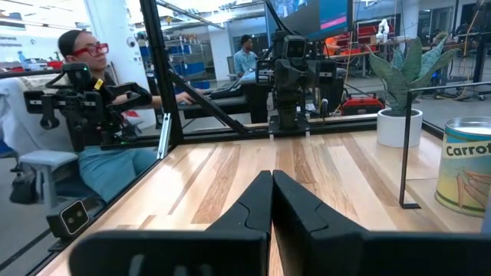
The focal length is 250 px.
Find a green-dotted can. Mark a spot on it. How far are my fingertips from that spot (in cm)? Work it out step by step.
Where the fingertips would meet: pixel (272, 182), depth ≈ 10.9 cm
Green-dotted can: pixel (464, 175), depth ≈ 27.8 cm
Forward = object depth - fingertip depth = 27.8 - 10.9 = 16.9 cm
Right of the fingertips ≈ 23.3 cm
Down from the fingertips ≈ 2.1 cm
Total distance = √(forward² + right² + down²) = √(16.9² + 23.3² + 2.1²) = 28.9 cm
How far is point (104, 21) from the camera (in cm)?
267.1
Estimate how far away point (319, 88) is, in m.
0.591
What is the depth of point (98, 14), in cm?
264.0
